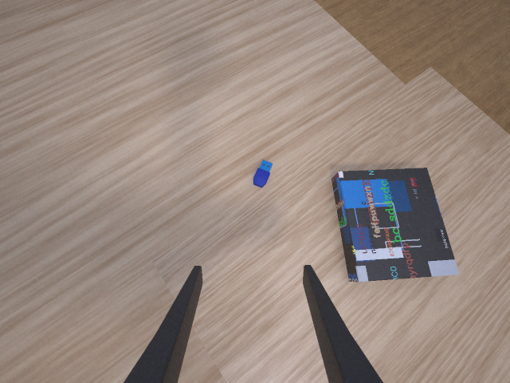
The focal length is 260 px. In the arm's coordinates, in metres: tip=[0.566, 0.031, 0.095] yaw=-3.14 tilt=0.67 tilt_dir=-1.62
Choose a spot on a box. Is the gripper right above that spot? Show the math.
Box: pixel (391, 225)
Spot straight below the gripper: (248, 275)
Error right in the image ≈ 0.140 m
Error up in the image ≈ 0.047 m
Image right, in the arm's axes = (cos(yaw), sin(yaw)) = (cos(-3.14), sin(-3.14)) = (-1.000, -0.002)
Image up, in the arm's axes = (-sin(yaw), cos(yaw)) = (0.002, -1.000)
Move = error right × image right + error up × image up = 0.140 × (-1.000, -0.002) + 0.047 × (0.002, -1.000) = (-0.140, -0.047) m
New position = tip + move = (0.566, 0.031) + (-0.140, -0.047) = (0.426, -0.016) m
Distance to move = √((-0.140)² + (-0.047)²) = 0.148 m
Lined up (within 0.02 m)? 0.148 ≥ 0.02, so no
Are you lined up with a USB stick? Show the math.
USB stick: pixel (262, 174)
Spot straight below the gripper: (248, 275)
Error right in the image ≈ 0.015 m
Error up in the image ≈ 0.105 m
Image right, in the arm's axes = (cos(yaw), sin(yaw)) = (cos(-3.14), sin(-3.14)) = (-1.000, -0.002)
Image up, in the arm's axes = (-sin(yaw), cos(yaw)) = (0.002, -1.000)
Move = error right × image right + error up × image up = 0.015 × (-1.000, -0.002) + 0.105 × (0.002, -1.000) = (-0.015, -0.105) m
New position = tip + move = (0.566, 0.031) + (-0.015, -0.105) = (0.551, -0.074) m
Distance to move = √((-0.015)² + (-0.105)²) = 0.106 m
Lined up (within 0.02 m)? 0.106 ≥ 0.02, so no
